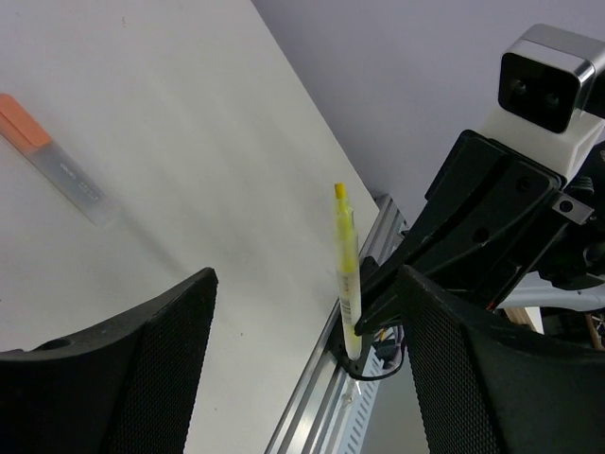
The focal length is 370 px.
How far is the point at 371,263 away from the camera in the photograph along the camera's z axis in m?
0.607

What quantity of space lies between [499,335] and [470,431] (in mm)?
23

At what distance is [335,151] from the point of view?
671 millimetres

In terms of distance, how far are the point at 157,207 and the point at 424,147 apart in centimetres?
52.4

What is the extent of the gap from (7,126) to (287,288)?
30.8 cm

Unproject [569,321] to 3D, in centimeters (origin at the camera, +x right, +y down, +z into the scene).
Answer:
(276.3, 97.7, 386.9)

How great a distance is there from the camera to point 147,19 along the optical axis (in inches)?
16.58

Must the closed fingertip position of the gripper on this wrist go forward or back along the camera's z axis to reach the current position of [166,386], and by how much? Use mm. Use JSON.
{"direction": "back", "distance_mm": 52}

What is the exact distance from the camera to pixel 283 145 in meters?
0.549

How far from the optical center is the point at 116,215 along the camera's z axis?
31.8 cm

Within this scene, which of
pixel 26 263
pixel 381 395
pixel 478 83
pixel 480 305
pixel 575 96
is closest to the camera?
pixel 575 96

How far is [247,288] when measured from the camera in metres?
0.405

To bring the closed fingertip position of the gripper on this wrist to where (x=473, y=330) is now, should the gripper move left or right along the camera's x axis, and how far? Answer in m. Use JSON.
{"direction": "right", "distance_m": 0.039}

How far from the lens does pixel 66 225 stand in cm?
28.4

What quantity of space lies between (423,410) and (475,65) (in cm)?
62.8

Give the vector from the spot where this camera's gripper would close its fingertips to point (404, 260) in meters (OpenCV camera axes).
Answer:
(0.053, -0.001, 0.049)

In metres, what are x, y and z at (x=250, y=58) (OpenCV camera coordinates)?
(-0.087, -0.259, 0.560)

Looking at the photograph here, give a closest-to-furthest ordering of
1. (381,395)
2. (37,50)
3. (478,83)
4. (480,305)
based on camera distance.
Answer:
(480,305) < (37,50) < (381,395) < (478,83)

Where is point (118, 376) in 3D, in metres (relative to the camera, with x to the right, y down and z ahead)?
(-0.038, 0.030, 0.073)

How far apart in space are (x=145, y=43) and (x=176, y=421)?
422 millimetres

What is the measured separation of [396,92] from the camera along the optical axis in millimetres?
666

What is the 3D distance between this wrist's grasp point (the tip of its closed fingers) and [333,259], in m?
0.405

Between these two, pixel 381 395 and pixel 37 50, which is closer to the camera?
pixel 37 50

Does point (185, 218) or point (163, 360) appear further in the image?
point (185, 218)

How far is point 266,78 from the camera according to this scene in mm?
574

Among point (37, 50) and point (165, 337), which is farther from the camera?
point (37, 50)

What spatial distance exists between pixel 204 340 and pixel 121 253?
0.215 meters
